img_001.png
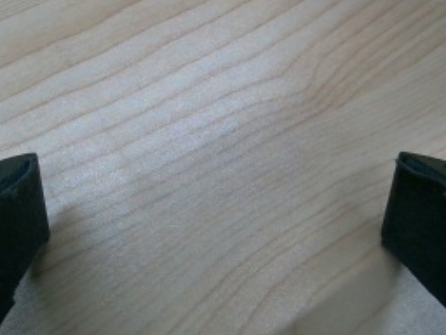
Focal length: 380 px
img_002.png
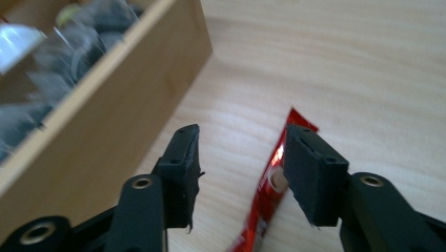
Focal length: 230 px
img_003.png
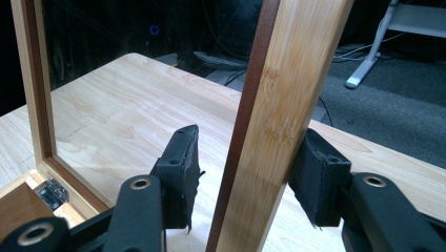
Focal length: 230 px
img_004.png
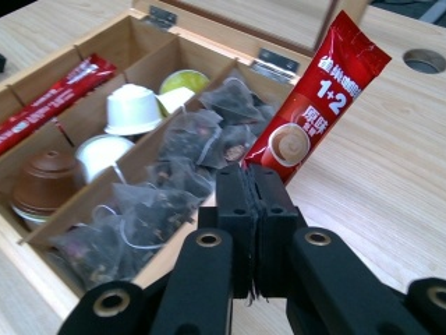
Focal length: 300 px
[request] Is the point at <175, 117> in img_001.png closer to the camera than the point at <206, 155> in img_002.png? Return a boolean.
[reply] true
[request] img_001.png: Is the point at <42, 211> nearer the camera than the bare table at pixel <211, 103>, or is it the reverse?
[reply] the point at <42, 211>
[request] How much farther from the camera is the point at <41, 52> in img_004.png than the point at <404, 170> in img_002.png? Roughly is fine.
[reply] 0.26 m
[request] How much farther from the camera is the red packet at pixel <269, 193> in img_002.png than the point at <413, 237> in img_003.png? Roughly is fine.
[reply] 0.10 m
